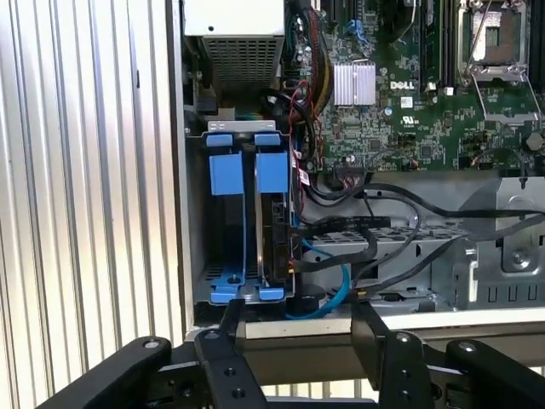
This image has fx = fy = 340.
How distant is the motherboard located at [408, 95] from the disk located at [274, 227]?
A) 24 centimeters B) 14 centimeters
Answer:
A
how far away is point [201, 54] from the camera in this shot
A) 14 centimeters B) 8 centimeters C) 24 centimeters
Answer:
C
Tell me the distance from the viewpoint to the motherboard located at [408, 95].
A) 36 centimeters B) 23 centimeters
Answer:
A
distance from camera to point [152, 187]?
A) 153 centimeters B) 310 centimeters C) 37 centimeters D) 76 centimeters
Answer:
C
